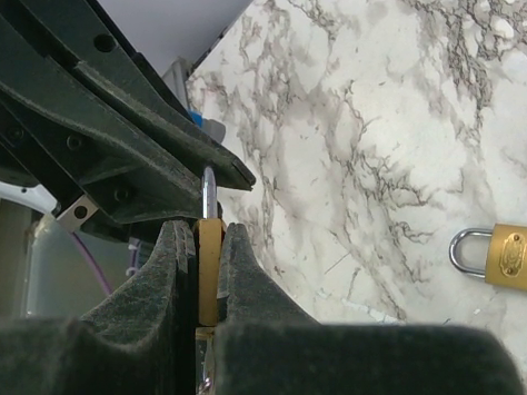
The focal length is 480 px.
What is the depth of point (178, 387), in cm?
6.9
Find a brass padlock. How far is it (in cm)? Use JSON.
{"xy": [520, 255], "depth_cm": 27.4}
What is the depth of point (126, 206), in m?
0.209
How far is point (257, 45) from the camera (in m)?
0.596
